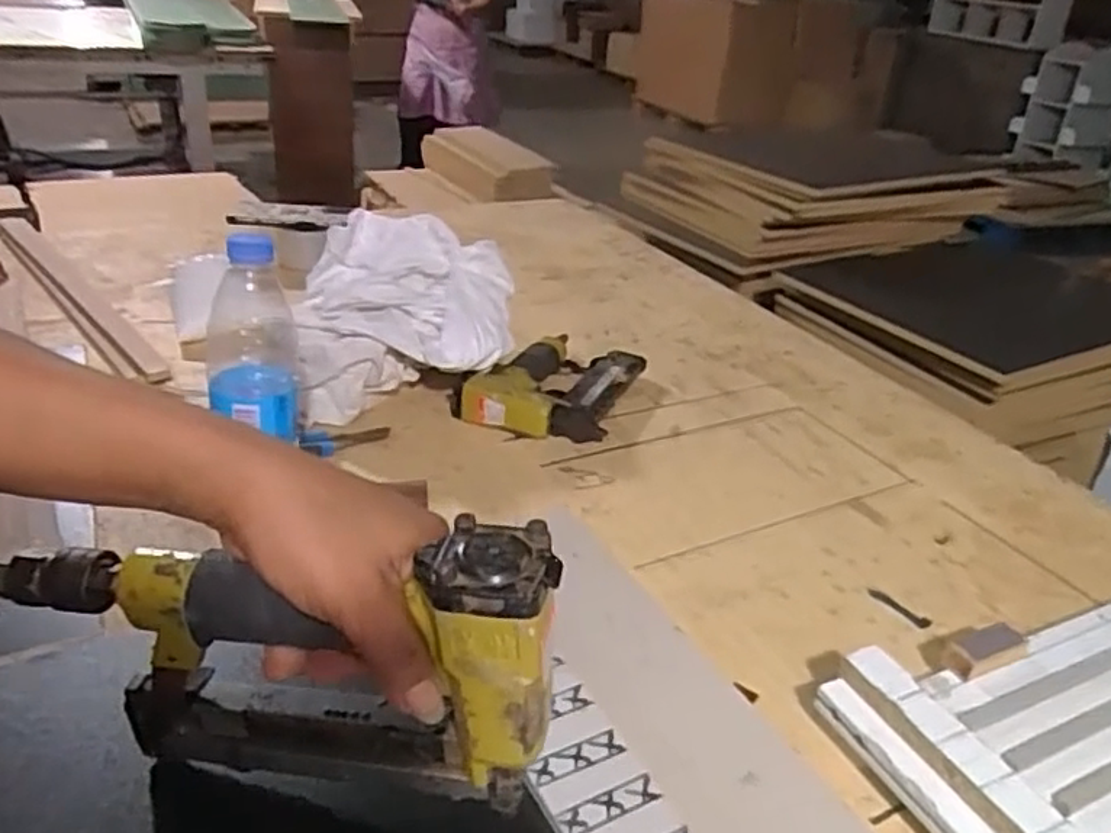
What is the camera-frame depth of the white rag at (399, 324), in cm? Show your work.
Edge pixels: (293, 313), (509, 313)
Real size across the view ≈ 21.1 cm
Size in pixels = 509 - 293 = 216 px
Focal length ≈ 850 px
Depth = focal length × real size / size in pixels = 850 × 21.1 / 216 = 83.0 cm
